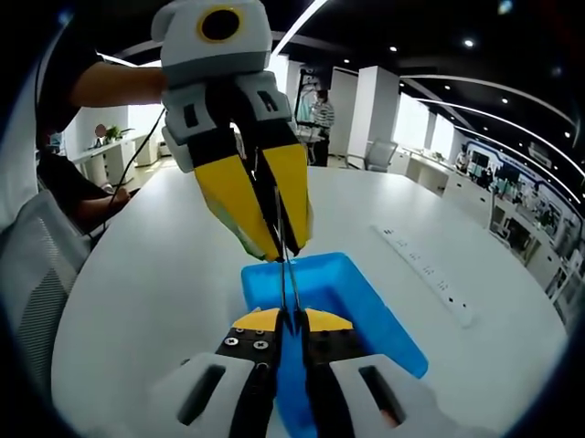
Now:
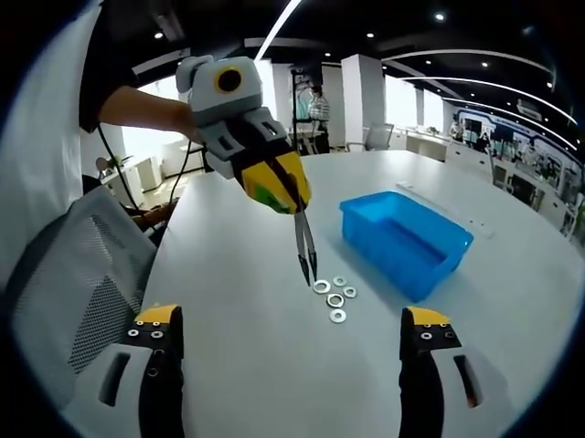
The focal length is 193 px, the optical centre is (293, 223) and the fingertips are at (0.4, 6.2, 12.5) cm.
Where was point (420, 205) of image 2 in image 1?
[370, 286]
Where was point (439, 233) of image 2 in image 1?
[386, 336]
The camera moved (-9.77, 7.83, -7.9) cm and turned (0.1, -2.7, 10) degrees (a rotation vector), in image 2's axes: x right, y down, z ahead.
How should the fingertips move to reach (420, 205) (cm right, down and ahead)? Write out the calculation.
In image 1: (370, 286)
Lens distortion: too large to triangulate
Depth ≈ 24.9 cm
Right of the camera ≈ 19.5 cm
Down from the camera ≈ -2.7 cm
From the fingertips = (right, down, depth) - fingertips = (19.5, -2.7, 24.9) - (0.4, 6.2, 12.5) = (19.1, -8.9, 12.4) cm
If I closed now, would that point be between the fingertips? no
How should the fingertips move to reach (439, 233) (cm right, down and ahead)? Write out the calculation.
In image 1: (386, 336)
Lens distortion: too large to triangulate
Depth ≈ 22.1 cm
Right of the camera ≈ 21.0 cm
Down from the camera ≈ 1.4 cm
From the fingertips = (right, down, depth) - fingertips = (21.0, 1.4, 22.1) - (0.4, 6.2, 12.5) = (20.6, -4.8, 9.6) cm
If I closed now, would that point be between the fingertips? no
